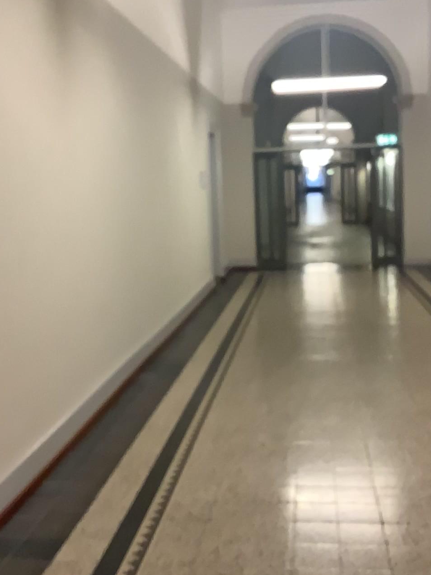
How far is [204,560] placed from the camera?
309 cm

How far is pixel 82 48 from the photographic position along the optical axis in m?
4.79

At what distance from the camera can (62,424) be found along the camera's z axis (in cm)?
442

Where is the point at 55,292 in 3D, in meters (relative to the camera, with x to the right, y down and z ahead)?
(-0.95, 0.03, 4.35)

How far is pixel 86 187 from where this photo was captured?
4.92 m

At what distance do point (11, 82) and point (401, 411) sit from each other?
3.14 m

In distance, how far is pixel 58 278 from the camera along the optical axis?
4.41 metres

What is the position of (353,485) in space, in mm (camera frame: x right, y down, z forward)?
(697, 994, 3729)

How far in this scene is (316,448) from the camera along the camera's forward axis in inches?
168

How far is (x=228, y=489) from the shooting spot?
3.76 meters

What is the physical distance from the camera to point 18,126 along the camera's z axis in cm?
379

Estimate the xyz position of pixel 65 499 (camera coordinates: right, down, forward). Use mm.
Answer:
(-740, 1042, 3706)

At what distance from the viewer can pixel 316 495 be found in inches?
143
